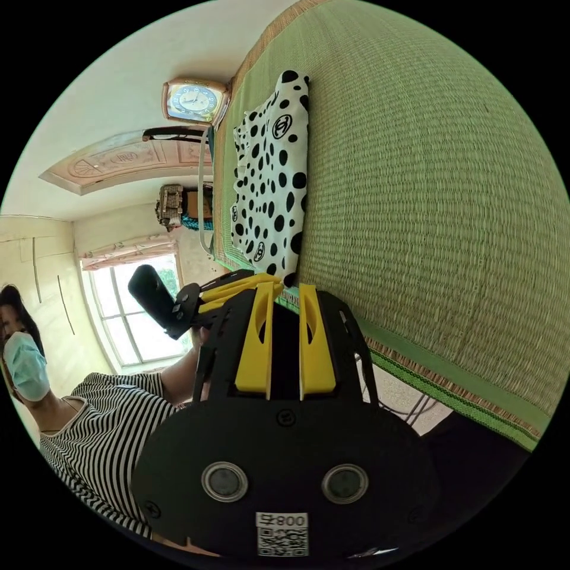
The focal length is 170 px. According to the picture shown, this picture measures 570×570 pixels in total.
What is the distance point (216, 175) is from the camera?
0.72 m

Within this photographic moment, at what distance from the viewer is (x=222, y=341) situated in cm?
7.6

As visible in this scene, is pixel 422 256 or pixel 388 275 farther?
pixel 388 275

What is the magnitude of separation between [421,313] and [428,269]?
1.23 inches

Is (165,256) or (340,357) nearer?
(340,357)

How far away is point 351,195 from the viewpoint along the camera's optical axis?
132 mm

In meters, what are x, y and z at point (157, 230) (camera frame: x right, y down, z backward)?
(-2.107, -0.957, -2.119)

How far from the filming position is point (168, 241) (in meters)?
2.22

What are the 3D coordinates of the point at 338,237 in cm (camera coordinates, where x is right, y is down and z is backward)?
(5.0, -5.0, -15.3)

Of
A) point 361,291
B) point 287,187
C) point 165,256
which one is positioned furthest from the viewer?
point 165,256

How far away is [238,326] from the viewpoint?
0.274 feet

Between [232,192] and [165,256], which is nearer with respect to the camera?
[232,192]

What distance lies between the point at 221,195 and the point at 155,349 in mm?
3720

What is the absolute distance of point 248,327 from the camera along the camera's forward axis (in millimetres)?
84

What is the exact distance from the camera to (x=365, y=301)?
0.14 metres

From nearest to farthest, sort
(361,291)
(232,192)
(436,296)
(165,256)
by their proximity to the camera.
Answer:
(436,296), (361,291), (232,192), (165,256)

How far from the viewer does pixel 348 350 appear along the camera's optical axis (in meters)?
0.07

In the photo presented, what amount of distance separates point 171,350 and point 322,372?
4.07 meters

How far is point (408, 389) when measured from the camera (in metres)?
0.51

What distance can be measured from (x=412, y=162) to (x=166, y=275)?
3.29 metres

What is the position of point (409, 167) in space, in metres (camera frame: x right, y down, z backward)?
(0.089, -0.089, -0.082)

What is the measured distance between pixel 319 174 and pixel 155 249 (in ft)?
9.78

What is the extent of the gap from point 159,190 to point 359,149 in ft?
8.55
